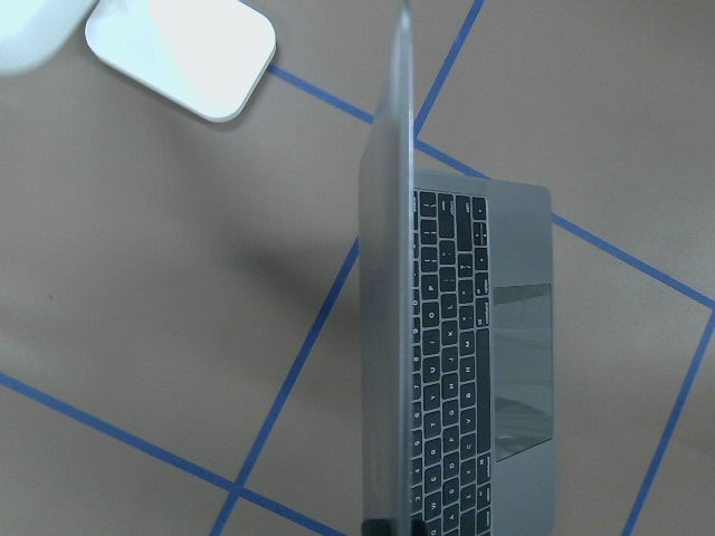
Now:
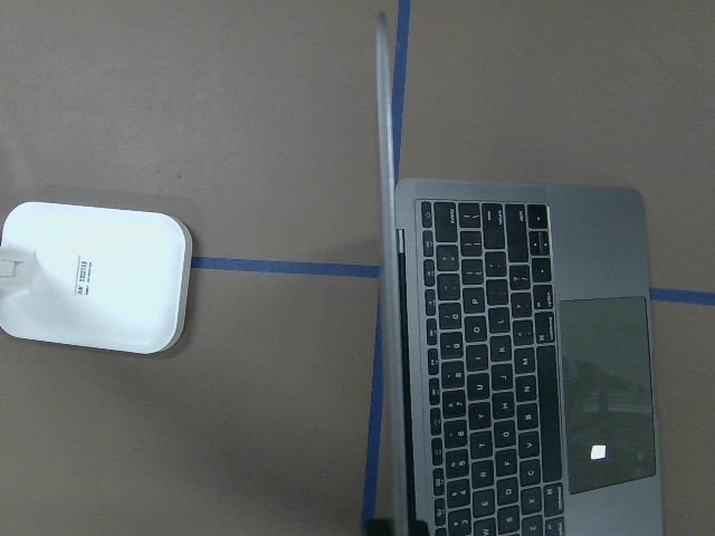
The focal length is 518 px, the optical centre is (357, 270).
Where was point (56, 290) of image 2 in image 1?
[148, 34]
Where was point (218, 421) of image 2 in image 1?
[236, 194]
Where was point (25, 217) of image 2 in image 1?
out of view
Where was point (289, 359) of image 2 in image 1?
[312, 171]
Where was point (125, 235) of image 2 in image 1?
[225, 19]
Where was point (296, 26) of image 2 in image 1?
out of view
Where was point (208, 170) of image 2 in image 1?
[308, 5]
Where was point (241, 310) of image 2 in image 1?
[290, 120]
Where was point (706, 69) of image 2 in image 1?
[663, 107]
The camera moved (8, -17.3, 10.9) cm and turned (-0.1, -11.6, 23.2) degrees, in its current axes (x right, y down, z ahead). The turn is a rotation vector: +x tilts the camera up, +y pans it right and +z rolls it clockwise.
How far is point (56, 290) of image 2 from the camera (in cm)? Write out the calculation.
In image 1: (148, 34)
Lens distortion: small
Without the rotation = (148, 34) rotated by (0.1, 11.6, -23.2) degrees = (191, 124)
Parallax in y = 124 - 290 = -166 px
Pixels from centre = 124 - 270 = -146 px
Depth = (focal length * move down - pixels from centre * move ahead) / parallax = (518 * (-17.3) - (-146) * 10.9) / (-166) = (-8961.4 - (-1591.4)) / (-166) = -7370 / (-166) = 44.4 cm
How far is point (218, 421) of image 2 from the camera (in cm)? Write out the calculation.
In image 1: (236, 194)
Lens distortion: small
Without the rotation = (236, 194) rotated by (0.1, 11.6, -23.2) degrees = (321, 227)
Parallax in y = 227 - 421 = -194 px
Pixels from centre = 227 - 270 = -43 px
Depth = (focal length * move down - pixels from centre * move ahead) / parallax = (518 * (-17.3) - (-43) * 10.9) / (-194) = (-8961.4 - (-468.7)) / (-194) = -8492.7 / (-194) = 43.8 cm
